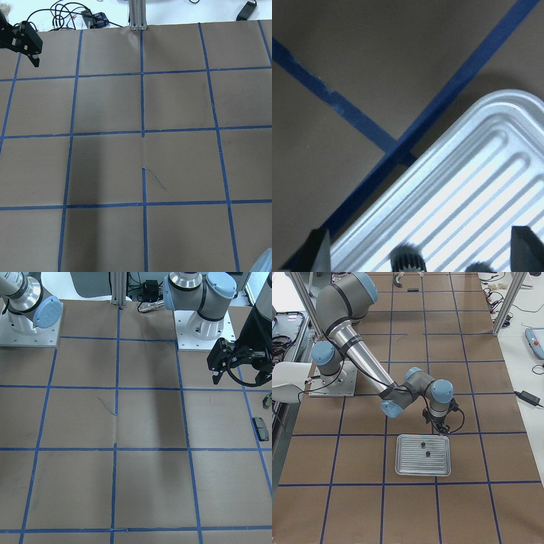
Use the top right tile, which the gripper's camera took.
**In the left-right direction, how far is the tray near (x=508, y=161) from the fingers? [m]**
Right by 0.057 metres

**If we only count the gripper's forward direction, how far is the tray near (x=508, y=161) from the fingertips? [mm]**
Approx. 46 millimetres

